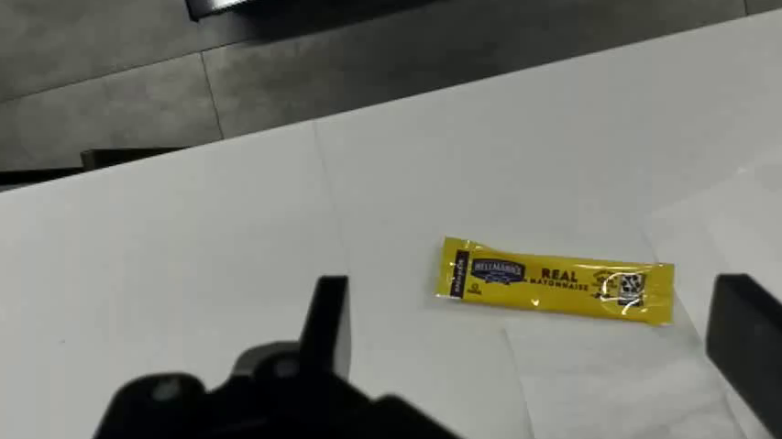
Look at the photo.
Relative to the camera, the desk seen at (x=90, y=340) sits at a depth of 347 mm.
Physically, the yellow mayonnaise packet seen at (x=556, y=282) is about 109 mm in length.
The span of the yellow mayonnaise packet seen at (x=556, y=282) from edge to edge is 27 mm.
